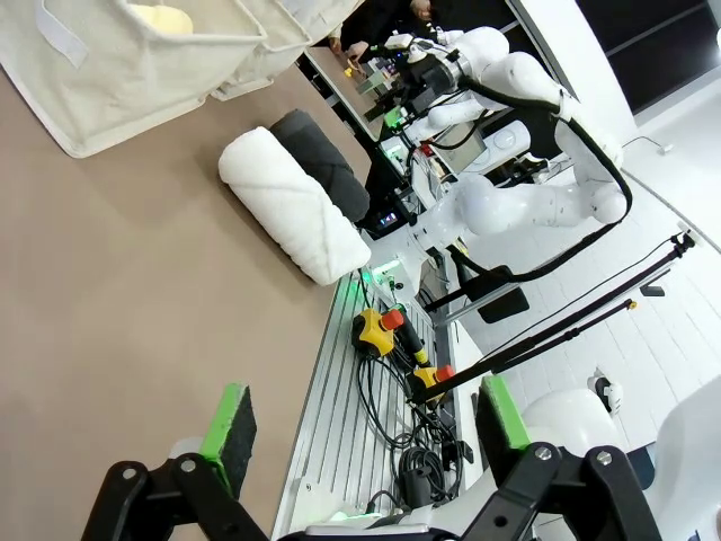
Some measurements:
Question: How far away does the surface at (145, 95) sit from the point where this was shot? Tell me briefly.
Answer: I'd estimate 29.9 centimeters.

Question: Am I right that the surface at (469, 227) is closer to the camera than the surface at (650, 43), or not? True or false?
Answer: true

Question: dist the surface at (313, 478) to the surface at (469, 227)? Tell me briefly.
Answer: Roughly 68.5 centimeters in a straight line.

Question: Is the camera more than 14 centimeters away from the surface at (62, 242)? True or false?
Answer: true

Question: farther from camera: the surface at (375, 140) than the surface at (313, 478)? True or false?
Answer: true

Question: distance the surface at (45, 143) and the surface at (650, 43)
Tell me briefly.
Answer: About 490.4 centimeters.

